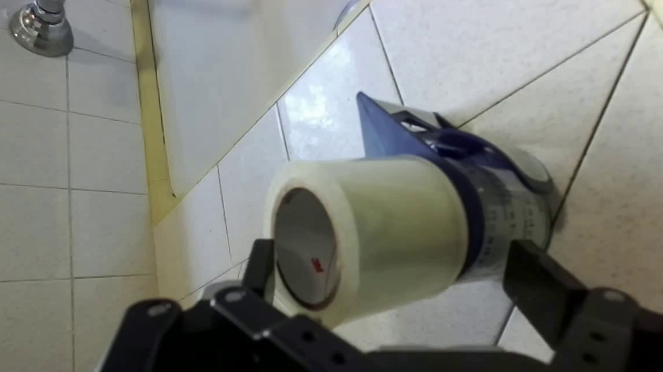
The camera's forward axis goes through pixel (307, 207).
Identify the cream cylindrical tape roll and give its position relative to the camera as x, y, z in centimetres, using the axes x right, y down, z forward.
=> 1.7, 0.3, 12.5
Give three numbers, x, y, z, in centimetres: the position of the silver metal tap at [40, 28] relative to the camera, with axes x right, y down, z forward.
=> -33.8, -22.7, 53.4
